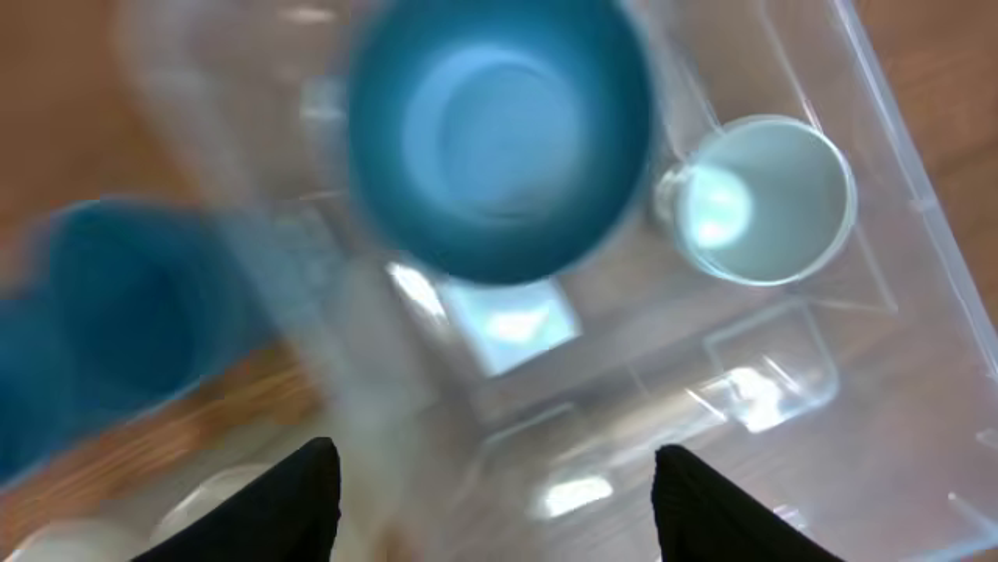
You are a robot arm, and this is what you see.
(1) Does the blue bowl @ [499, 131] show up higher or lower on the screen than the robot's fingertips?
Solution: higher
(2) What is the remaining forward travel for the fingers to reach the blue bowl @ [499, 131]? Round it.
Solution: ~25 cm
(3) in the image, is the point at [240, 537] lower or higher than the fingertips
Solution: lower
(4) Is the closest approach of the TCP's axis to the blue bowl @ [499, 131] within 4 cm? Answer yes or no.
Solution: yes
